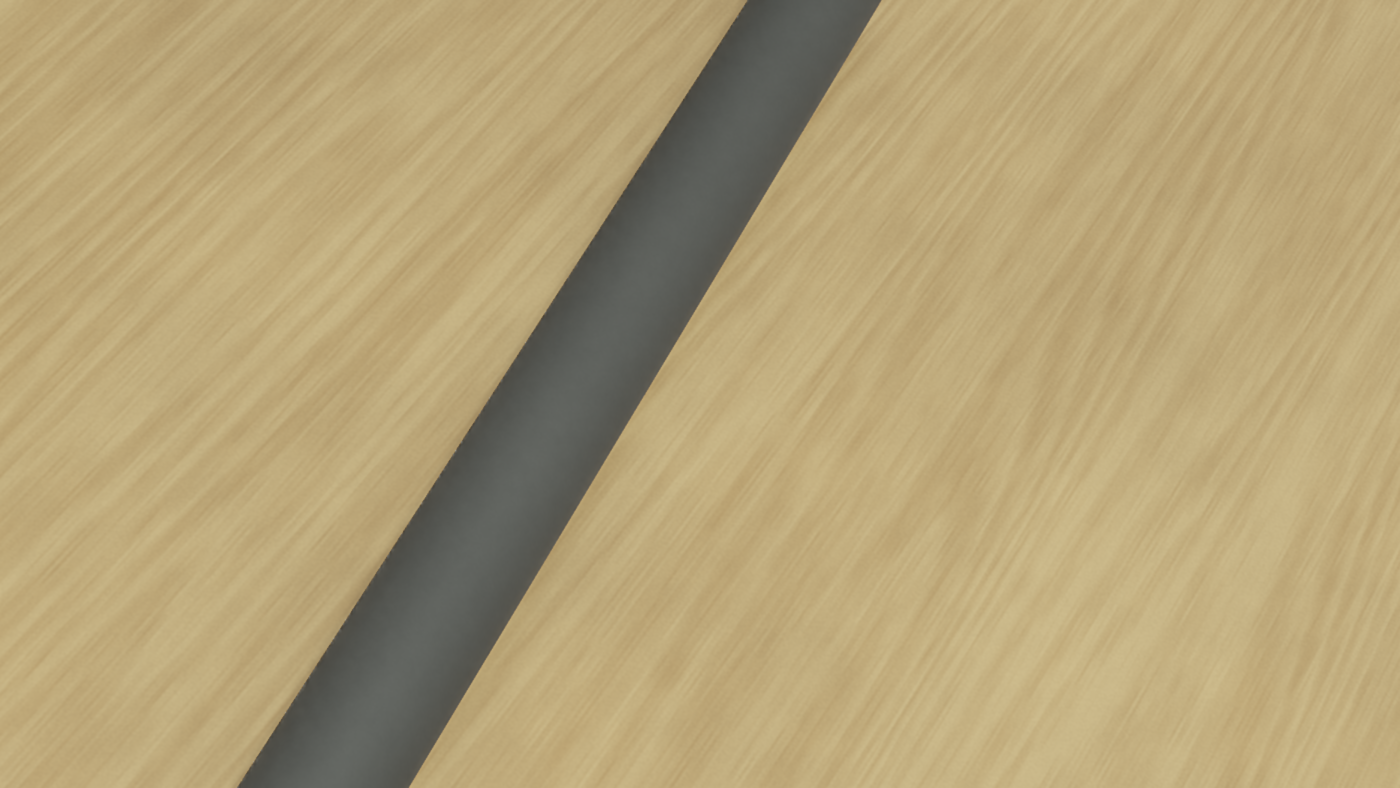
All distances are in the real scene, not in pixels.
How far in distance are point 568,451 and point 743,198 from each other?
87 mm

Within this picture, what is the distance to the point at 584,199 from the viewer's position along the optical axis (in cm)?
75.5

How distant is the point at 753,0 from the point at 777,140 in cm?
4.3

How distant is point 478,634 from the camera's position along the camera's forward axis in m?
0.65

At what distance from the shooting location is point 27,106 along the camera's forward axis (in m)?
0.72

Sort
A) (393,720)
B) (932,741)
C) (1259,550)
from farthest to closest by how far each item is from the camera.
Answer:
(1259,550) → (932,741) → (393,720)

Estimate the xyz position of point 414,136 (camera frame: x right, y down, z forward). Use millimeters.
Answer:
(-59, -53, 751)

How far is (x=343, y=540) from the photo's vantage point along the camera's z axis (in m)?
0.68

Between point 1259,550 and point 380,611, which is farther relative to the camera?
point 1259,550

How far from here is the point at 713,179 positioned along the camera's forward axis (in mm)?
734

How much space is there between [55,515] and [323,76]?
134mm

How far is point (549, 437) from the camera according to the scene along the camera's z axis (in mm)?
675

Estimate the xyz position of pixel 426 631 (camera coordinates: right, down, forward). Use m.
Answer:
(-0.048, 0.041, 0.637)

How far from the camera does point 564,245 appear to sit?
0.74 m

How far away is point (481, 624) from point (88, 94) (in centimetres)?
15.3

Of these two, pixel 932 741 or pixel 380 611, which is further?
pixel 932 741

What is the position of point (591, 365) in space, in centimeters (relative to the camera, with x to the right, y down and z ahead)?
(-2.0, -0.5, 69.0)

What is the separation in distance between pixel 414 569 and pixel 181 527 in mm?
49

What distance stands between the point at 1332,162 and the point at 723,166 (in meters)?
0.18

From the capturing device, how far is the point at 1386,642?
750 mm

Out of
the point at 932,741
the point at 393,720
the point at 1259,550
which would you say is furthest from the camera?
the point at 1259,550

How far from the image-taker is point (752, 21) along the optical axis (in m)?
0.77

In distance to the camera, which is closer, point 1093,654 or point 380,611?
point 380,611
